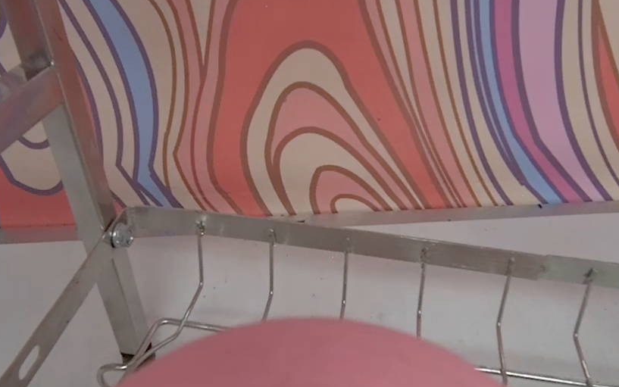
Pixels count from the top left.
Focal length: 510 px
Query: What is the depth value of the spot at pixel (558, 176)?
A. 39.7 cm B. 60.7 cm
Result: A
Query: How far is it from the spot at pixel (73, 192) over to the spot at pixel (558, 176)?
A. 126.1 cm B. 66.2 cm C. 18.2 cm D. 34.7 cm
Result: D
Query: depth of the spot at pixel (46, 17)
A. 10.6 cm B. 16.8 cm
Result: B
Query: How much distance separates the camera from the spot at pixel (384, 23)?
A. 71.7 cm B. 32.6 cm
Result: B
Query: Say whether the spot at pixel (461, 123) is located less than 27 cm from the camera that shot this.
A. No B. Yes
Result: A
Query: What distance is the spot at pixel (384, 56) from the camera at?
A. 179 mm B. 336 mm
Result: B
